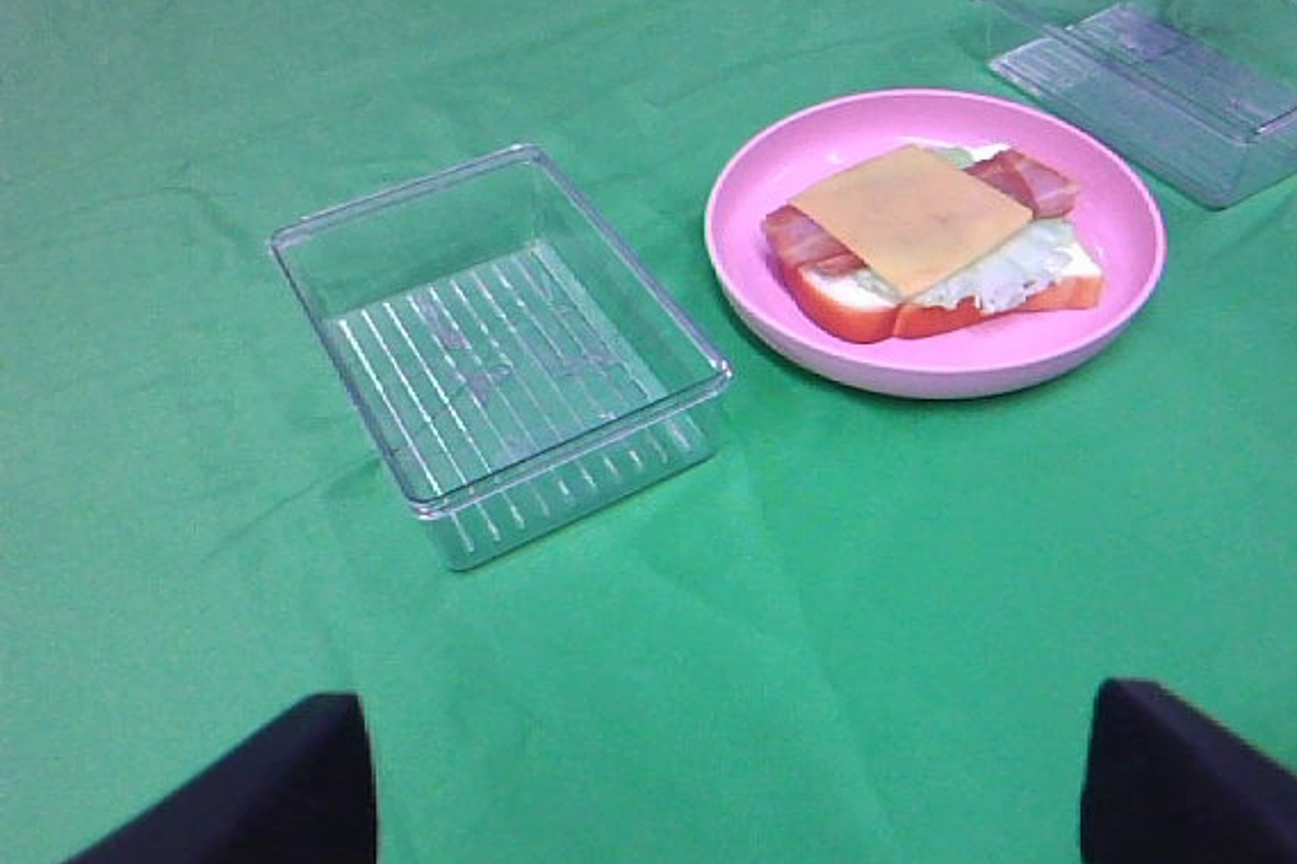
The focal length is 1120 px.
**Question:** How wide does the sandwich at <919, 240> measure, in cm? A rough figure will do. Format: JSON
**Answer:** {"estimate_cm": 14}

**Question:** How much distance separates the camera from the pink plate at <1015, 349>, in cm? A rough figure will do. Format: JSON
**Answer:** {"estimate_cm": 50}

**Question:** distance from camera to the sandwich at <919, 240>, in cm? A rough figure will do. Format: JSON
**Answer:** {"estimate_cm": 51}

